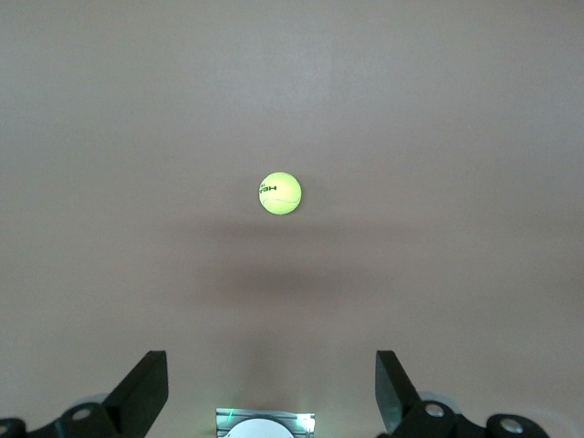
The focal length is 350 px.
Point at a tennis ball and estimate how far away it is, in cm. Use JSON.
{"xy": [280, 192], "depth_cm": 52.7}
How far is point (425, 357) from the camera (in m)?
0.65
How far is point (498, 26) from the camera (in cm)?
51.7
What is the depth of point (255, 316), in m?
0.64
